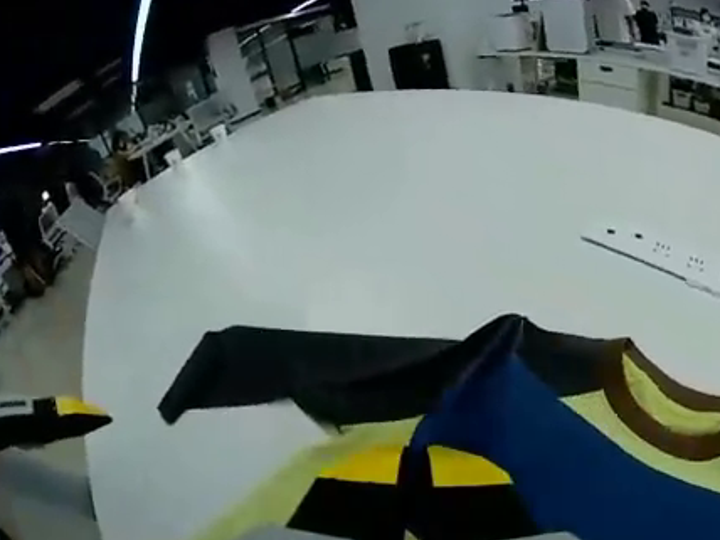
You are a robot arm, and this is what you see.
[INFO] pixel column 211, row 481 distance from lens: 23cm.
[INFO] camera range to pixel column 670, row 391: 17cm.
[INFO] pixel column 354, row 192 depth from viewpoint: 55cm.
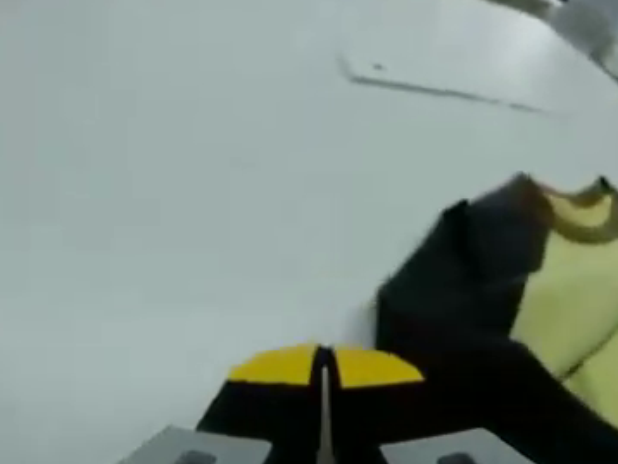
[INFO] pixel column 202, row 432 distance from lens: 7cm.
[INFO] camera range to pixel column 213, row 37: 31cm.
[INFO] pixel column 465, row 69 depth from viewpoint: 36cm.
